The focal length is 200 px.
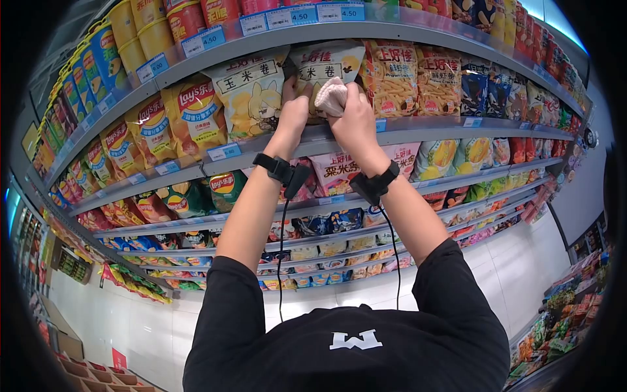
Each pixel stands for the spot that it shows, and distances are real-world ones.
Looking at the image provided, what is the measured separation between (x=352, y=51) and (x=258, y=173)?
27.5cm

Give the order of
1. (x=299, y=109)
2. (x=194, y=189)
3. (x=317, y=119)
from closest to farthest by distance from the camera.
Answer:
1. (x=299, y=109)
2. (x=317, y=119)
3. (x=194, y=189)

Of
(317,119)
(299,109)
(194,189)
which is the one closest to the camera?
(299,109)

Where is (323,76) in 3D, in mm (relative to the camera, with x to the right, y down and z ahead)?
(19, -219, 326)

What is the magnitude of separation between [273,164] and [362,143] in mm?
151

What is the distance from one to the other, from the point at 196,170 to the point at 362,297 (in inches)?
54.62

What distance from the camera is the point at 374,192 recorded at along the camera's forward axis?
1.132 feet

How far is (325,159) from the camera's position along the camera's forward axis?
0.499 meters

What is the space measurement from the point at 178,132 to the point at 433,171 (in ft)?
2.341

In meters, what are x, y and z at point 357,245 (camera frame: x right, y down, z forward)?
(0.214, 0.249, 0.944)

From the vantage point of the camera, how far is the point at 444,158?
513mm

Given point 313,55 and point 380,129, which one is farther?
point 380,129

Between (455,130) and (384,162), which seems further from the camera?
(455,130)

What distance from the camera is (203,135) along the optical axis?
37.9 cm

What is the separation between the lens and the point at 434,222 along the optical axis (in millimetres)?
311

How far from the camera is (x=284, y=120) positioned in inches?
12.75

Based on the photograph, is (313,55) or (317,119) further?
(317,119)

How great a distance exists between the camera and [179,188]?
507mm

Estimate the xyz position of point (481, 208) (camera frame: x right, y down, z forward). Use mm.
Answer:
(987, 85, 868)

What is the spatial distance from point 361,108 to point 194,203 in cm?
56.2

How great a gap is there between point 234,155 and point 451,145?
1.991ft

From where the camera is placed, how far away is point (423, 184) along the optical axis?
24.05 inches

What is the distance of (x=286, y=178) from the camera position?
0.351 m
